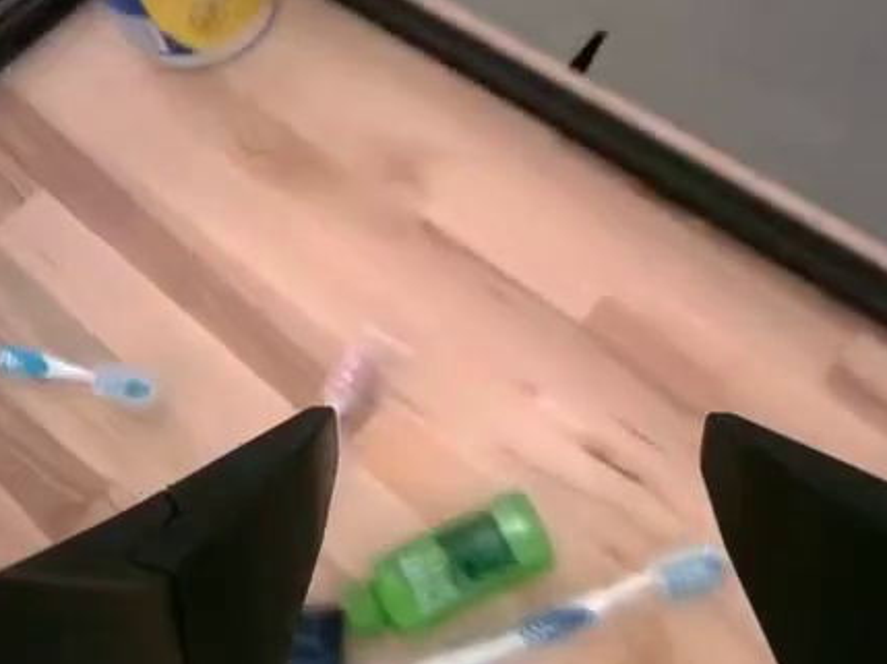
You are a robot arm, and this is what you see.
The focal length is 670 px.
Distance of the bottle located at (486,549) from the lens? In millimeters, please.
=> 300 mm or so.
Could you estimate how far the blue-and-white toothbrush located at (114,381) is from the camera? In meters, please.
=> It's 0.362 m away.
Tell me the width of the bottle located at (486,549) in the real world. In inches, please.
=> 1.4 in
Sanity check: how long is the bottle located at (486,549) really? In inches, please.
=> I'd guess 4.0 in.
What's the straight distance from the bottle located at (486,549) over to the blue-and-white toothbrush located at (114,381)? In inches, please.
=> The distance is about 8.7 in.
